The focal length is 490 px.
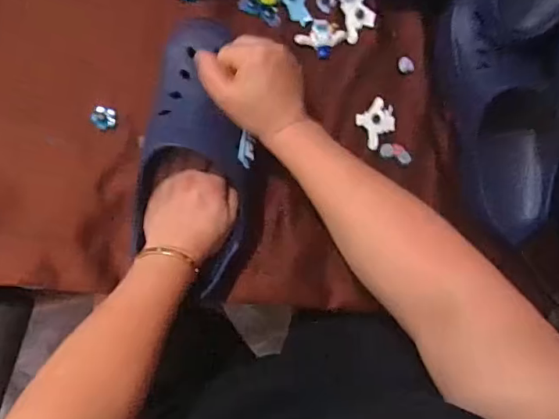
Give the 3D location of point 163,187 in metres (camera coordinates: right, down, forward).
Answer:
(-0.112, -0.022, 0.484)

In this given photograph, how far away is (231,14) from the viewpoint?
566 mm

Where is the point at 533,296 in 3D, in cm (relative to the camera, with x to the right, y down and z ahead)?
(29.0, 9.9, 55.5)

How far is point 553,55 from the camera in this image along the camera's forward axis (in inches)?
19.21

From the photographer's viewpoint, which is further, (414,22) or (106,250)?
(414,22)

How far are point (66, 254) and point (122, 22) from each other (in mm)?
270

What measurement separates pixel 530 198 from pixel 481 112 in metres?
0.108

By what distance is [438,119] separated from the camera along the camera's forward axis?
1.850 feet

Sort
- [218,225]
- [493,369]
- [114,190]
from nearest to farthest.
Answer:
[493,369] → [218,225] → [114,190]

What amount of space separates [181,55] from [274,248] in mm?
219

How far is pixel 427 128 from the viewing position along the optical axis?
1.854 feet

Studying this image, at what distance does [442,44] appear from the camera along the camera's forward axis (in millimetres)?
557

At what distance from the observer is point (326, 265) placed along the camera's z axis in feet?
1.714

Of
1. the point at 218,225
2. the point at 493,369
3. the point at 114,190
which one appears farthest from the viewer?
the point at 114,190

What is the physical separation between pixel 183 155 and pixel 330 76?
0.203 m

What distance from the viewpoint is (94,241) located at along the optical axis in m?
0.513

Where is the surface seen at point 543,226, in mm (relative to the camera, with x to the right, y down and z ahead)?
(289, 18, 532)

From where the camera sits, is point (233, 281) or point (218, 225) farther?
point (233, 281)

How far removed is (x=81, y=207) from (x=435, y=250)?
37.7 centimetres

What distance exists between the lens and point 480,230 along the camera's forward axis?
1.819 feet

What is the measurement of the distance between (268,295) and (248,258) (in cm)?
4.6

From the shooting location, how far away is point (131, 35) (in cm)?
57.4

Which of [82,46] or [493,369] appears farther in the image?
[82,46]
